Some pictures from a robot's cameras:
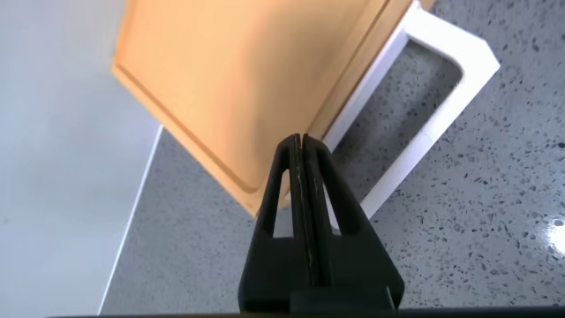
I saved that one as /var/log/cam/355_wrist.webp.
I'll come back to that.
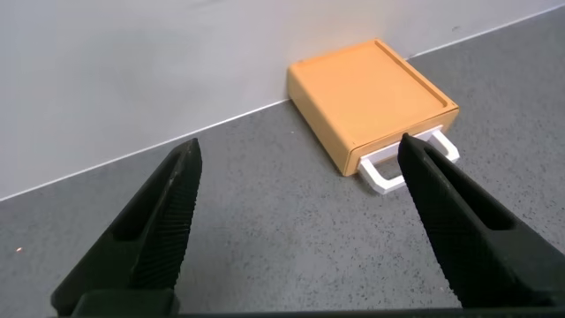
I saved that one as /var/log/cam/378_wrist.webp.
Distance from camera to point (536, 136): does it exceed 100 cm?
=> Nope
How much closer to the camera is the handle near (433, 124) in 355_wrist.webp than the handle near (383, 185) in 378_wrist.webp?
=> 23.2 cm
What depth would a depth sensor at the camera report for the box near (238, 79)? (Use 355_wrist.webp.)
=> 20.3 cm
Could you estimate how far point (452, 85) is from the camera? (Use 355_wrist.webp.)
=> 19.5 cm
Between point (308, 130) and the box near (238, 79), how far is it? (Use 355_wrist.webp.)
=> 6.7 cm
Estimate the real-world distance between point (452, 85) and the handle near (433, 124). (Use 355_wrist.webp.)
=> 4.8 cm
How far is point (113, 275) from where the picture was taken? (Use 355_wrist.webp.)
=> 50.8 cm
